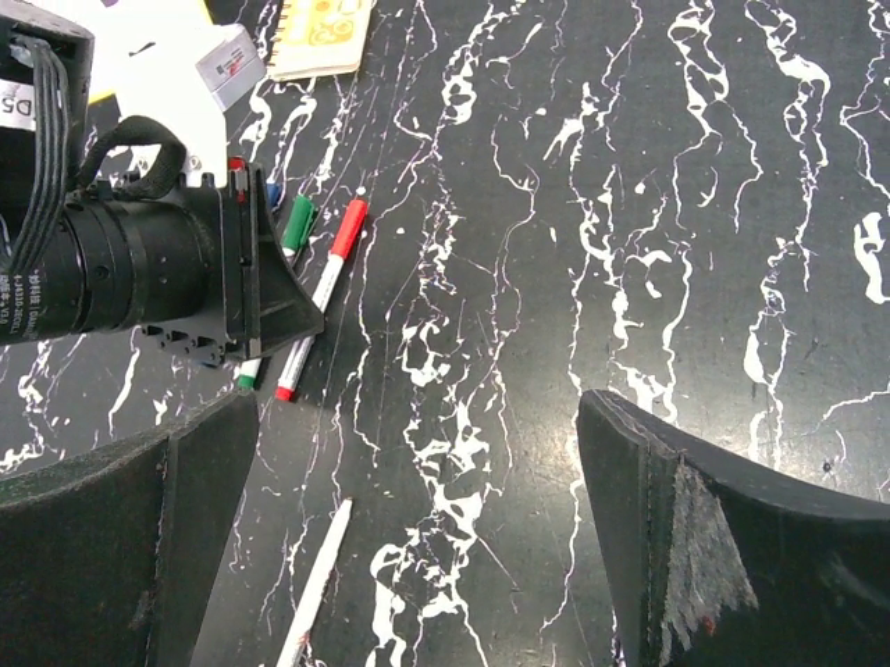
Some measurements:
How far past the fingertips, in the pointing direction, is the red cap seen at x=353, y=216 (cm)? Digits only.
21.9
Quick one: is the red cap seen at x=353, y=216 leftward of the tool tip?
Yes
